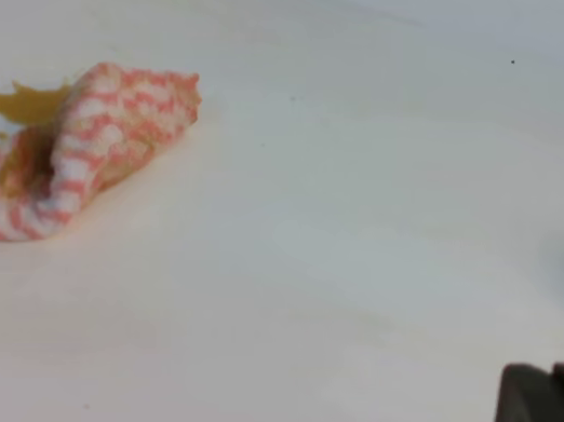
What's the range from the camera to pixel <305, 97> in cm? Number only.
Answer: 43.5
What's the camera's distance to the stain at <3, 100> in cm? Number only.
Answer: 35.2
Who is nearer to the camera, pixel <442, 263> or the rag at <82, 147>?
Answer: rag at <82, 147>
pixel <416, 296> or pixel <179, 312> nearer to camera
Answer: pixel <179, 312>
